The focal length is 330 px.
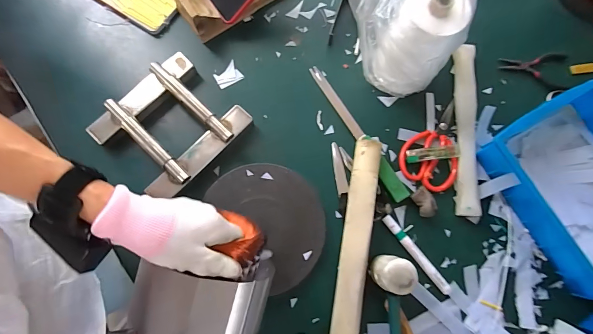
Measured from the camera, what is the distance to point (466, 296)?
0.497 metres

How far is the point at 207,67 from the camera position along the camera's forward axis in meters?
0.576

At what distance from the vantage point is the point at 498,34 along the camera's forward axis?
0.674m

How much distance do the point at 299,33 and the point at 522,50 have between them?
0.457 meters

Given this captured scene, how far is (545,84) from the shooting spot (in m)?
0.586

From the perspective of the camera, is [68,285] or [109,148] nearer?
[68,285]

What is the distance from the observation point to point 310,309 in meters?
0.491

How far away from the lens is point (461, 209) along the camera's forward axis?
52.3 centimetres

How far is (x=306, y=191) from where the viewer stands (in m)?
0.522

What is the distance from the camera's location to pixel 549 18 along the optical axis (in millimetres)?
649

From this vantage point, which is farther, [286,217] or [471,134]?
[471,134]

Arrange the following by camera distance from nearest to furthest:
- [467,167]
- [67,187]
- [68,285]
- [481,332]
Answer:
[67,187] → [68,285] → [481,332] → [467,167]

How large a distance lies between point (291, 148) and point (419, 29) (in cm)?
25.5

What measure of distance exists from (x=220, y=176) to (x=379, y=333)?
337 millimetres

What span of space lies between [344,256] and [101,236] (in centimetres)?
31.7

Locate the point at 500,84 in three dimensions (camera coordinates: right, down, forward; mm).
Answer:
(363, -147, 592)

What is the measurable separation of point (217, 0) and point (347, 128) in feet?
1.061

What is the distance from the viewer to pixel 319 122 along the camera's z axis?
56.6cm

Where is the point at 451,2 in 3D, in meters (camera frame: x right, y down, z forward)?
(0.199, -0.211, 0.427)

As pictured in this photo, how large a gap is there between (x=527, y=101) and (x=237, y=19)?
1.742ft

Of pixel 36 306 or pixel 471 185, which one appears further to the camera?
pixel 471 185

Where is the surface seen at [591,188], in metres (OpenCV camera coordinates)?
(0.465, 0.034, 0.523)

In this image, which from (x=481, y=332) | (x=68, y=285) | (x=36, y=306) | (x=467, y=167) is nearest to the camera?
(x=36, y=306)
